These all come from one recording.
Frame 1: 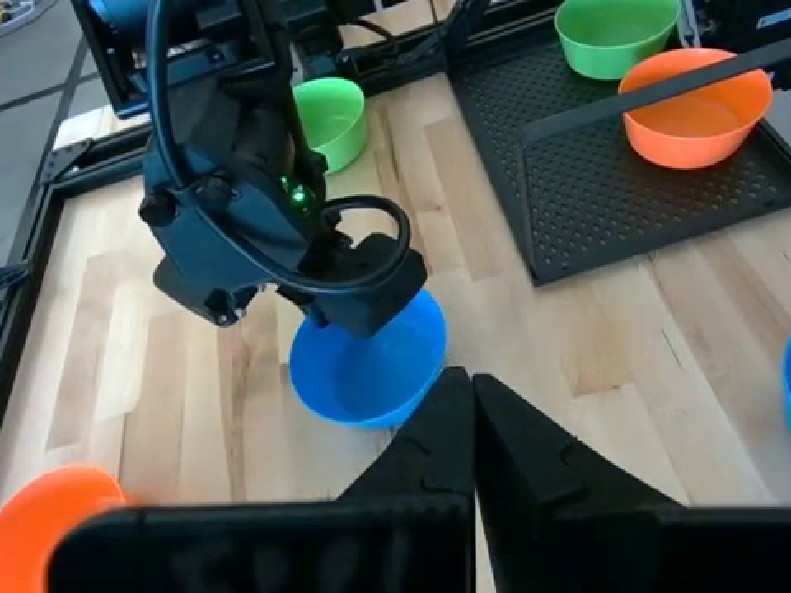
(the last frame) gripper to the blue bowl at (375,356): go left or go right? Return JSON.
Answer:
{"value": "left"}
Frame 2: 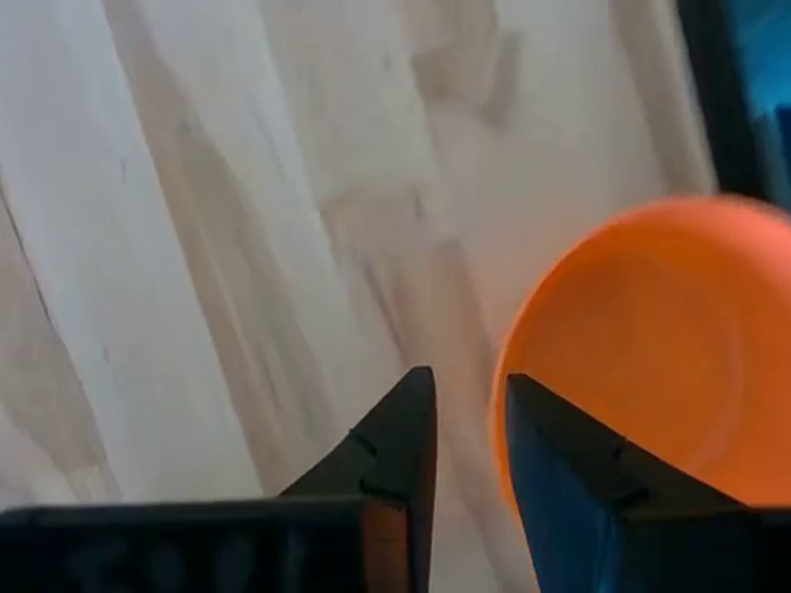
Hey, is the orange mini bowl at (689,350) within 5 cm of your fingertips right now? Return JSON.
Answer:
{"value": false}
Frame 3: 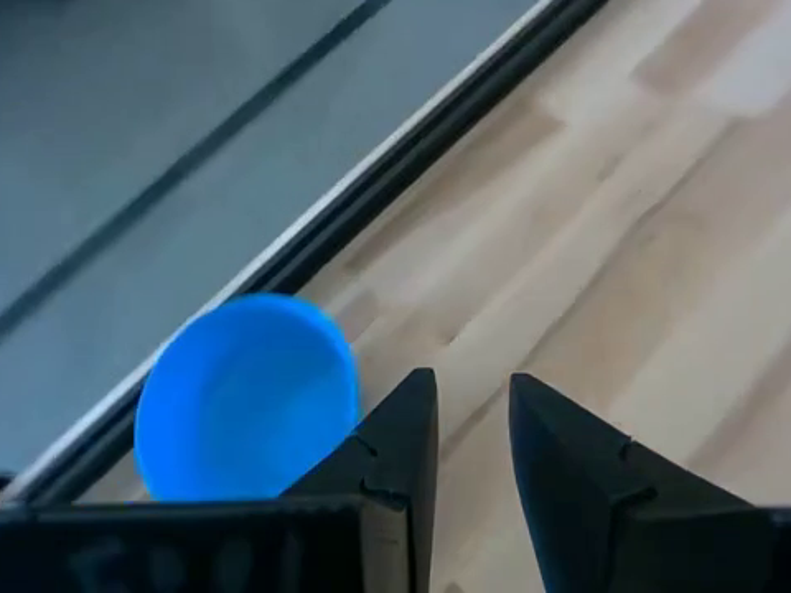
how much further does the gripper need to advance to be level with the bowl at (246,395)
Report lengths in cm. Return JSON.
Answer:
{"value_cm": 18.0}
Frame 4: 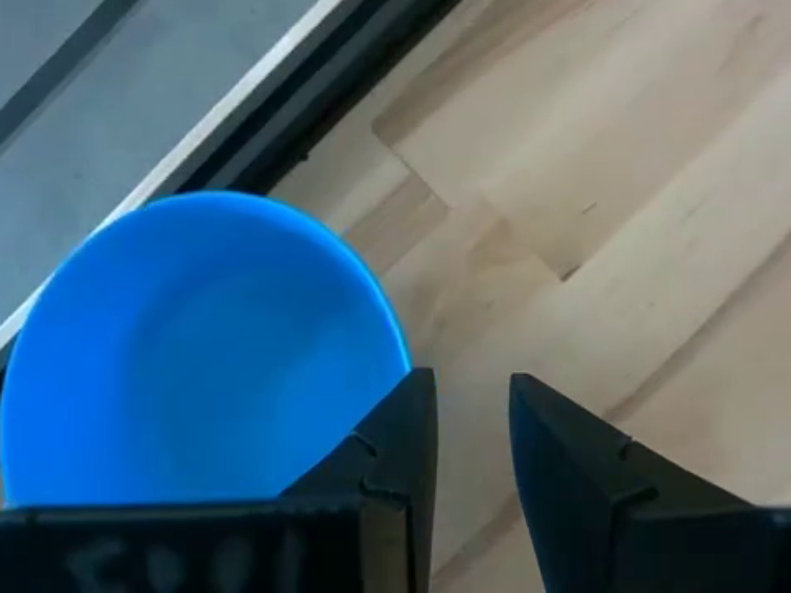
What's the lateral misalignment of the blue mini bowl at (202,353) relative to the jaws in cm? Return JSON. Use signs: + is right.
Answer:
{"right_cm": -8.9}
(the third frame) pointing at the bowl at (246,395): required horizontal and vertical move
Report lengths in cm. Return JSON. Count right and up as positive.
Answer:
{"right_cm": -11.8, "up_cm": -10.5}
